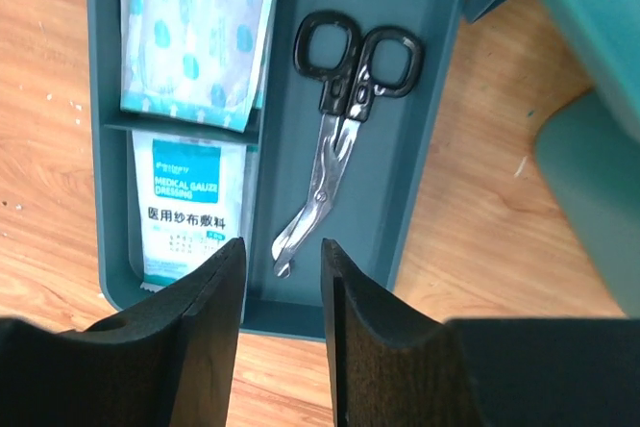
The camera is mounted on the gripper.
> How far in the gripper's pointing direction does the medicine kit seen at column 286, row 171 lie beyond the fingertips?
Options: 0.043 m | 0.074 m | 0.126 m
0.074 m
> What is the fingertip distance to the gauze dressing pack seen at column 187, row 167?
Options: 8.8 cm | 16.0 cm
8.8 cm
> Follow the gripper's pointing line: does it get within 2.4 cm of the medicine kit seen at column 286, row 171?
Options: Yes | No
No
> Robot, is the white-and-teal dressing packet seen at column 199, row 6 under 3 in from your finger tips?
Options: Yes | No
No
